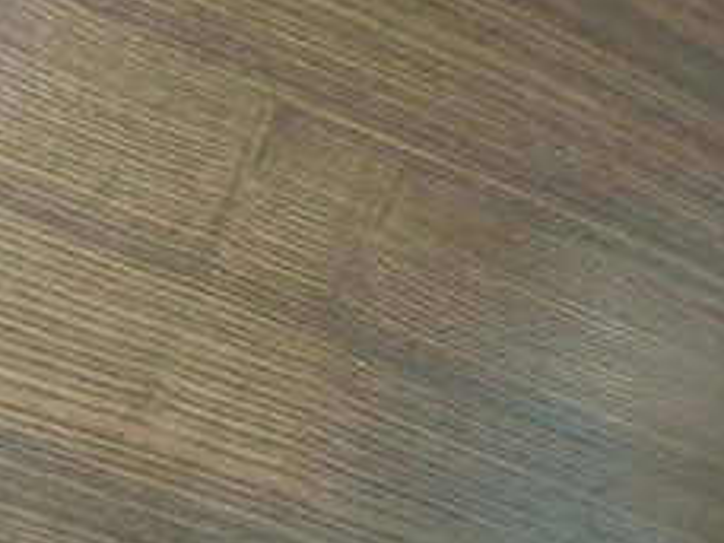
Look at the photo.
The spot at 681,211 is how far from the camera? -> 0.302 m.
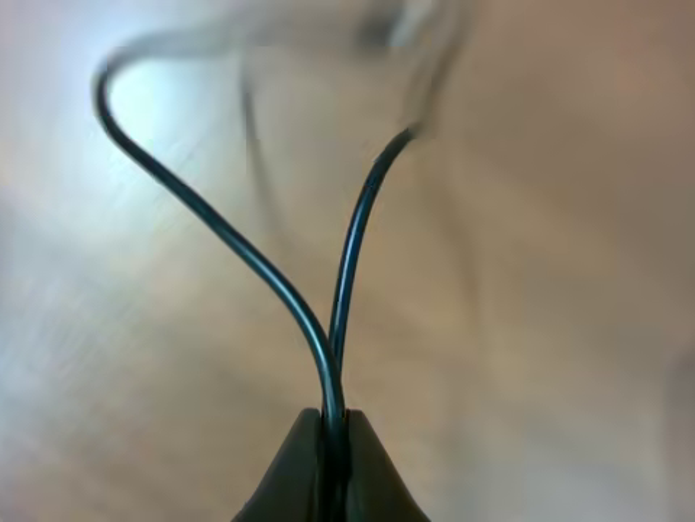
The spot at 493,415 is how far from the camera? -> 0.215 m.
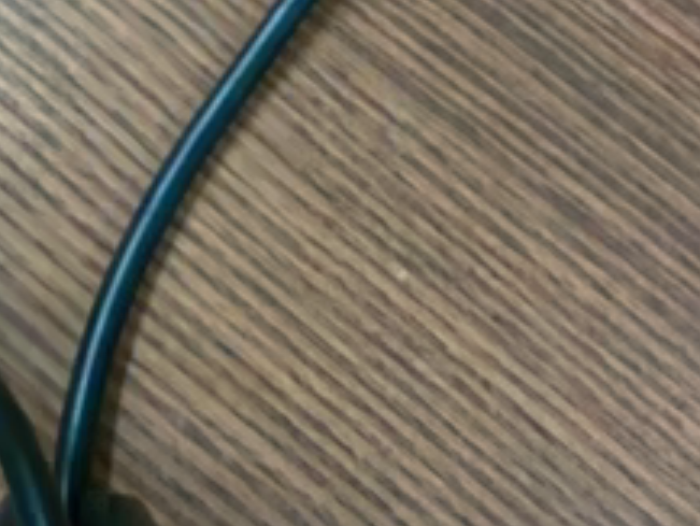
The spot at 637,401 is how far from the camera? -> 0.118 m.
